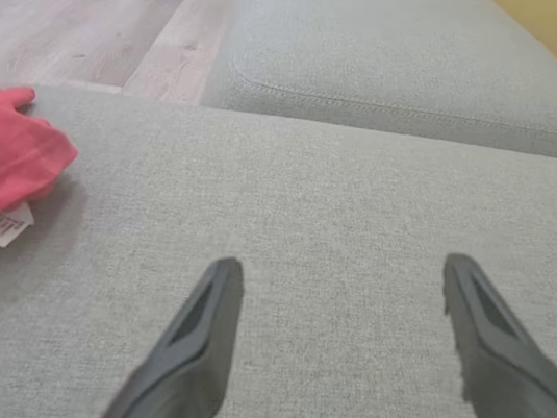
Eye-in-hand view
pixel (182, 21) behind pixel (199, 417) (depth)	165.2 centimetres
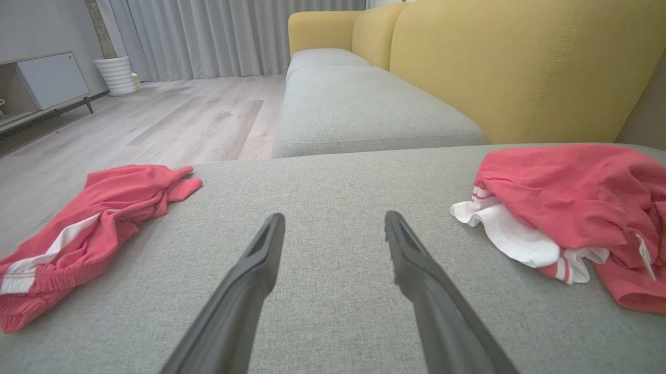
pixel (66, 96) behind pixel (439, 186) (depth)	150.8 centimetres
